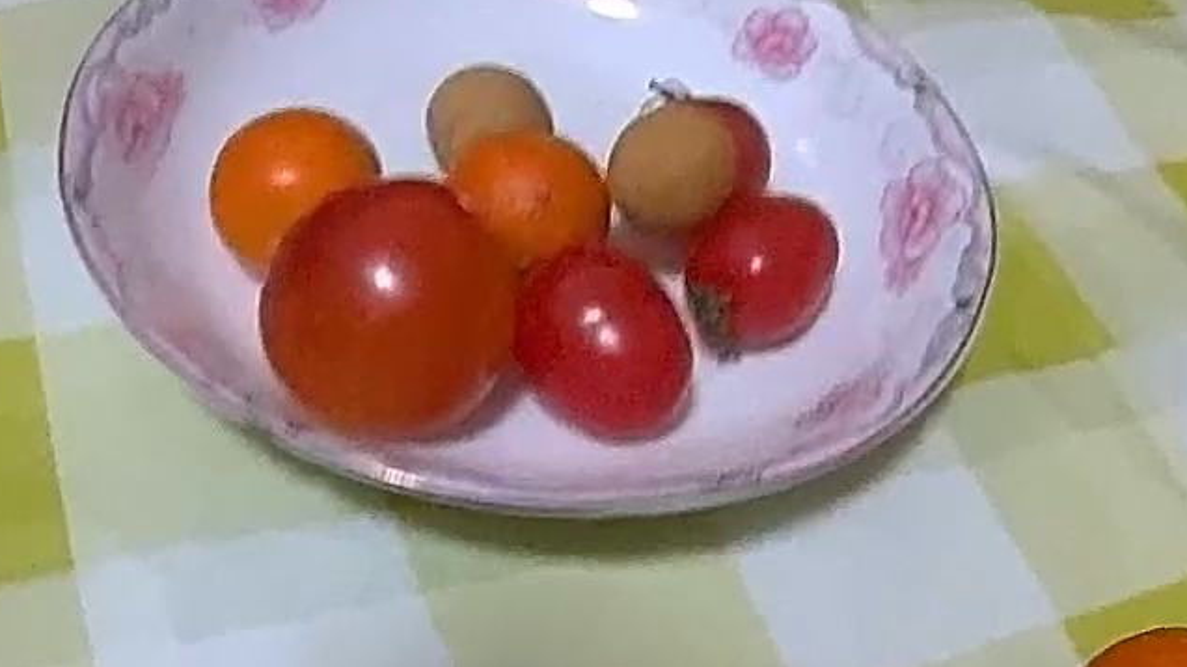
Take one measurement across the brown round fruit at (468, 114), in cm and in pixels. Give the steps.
Physical size ~ 2.3 cm
Endpoints: (427, 128), (537, 91)
Size in the image = sqrt((537 - 427)**2 + (128 - 91)**2) = 116 px
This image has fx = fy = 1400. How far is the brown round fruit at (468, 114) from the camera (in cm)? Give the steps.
Depth = focal length * physical size / size in the image = 1400 * 2.3 / 116 = 27.8 cm
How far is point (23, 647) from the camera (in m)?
0.213
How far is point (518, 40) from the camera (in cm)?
30.7
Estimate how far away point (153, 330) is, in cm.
21.7
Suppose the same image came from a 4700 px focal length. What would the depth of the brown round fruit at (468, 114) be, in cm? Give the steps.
Depth = focal length * physical size / size in the image = 4700 * 2.3 / 116 = 93.2 cm
